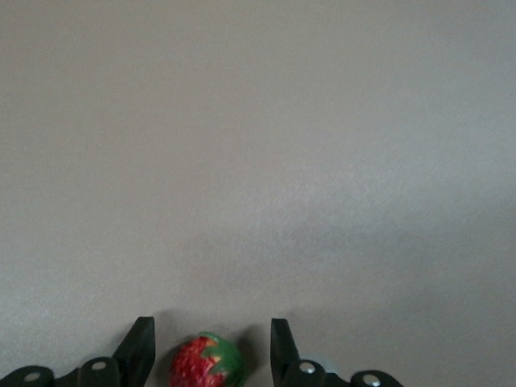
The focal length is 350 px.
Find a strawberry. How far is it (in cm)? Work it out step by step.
Pixel: (208, 369)
Edges: (170, 374), (245, 374)
Apparent size = 245 − 170 = 75 px
Real size ≈ 3.3 cm
Depth = focal length × real size ÷ apparent size = 350 × 3.3 ÷ 75 = 15.4 cm
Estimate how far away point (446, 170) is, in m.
0.201
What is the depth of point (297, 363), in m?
0.118
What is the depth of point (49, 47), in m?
0.184
